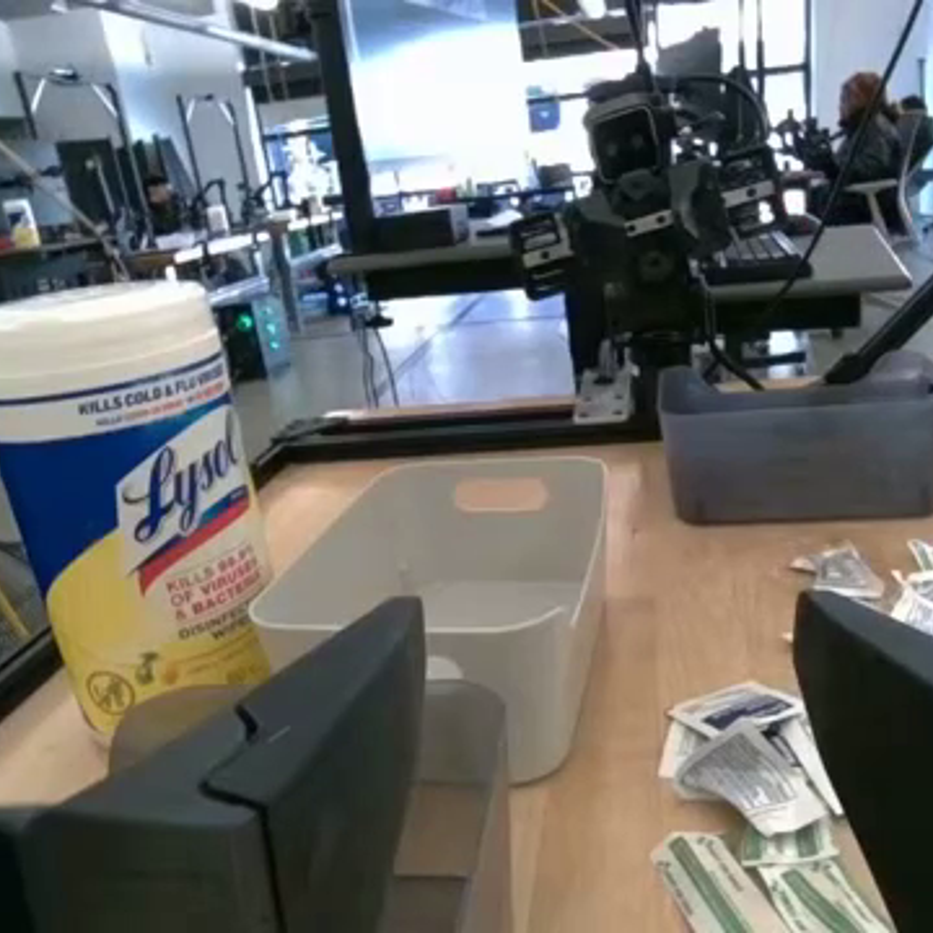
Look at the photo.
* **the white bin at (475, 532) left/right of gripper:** left
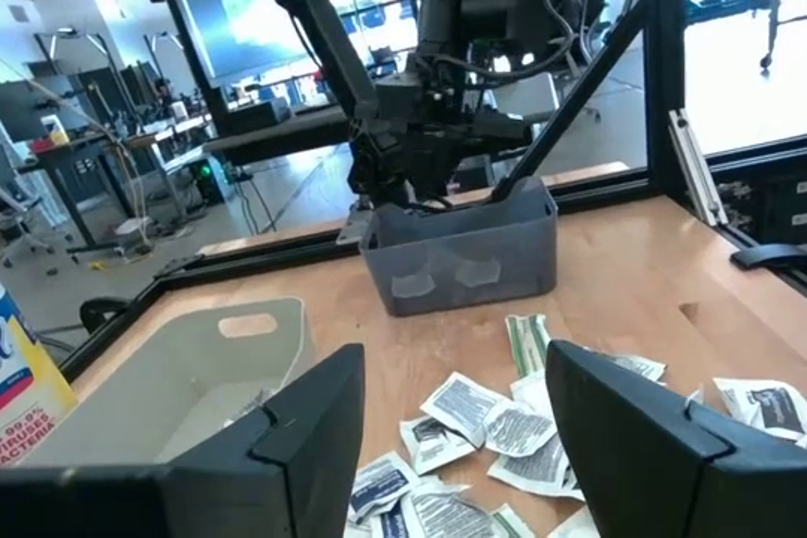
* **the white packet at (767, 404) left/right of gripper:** right
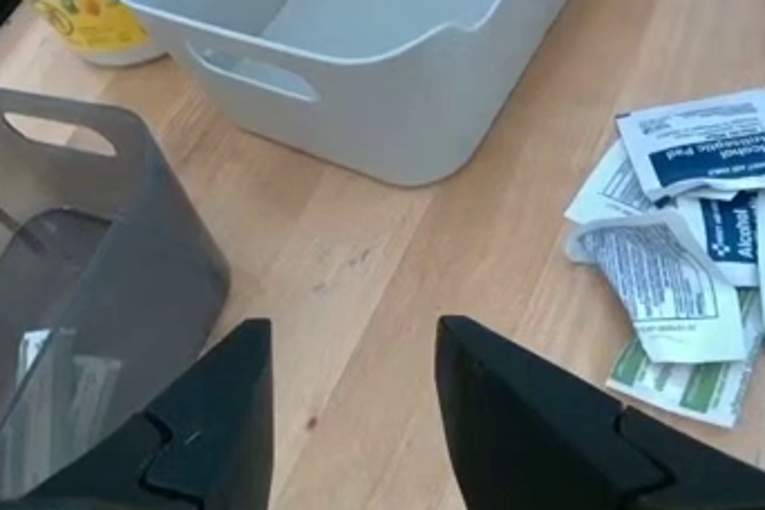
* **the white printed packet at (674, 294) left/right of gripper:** right
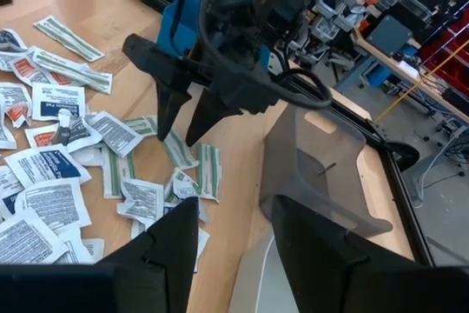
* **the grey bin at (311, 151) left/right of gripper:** right
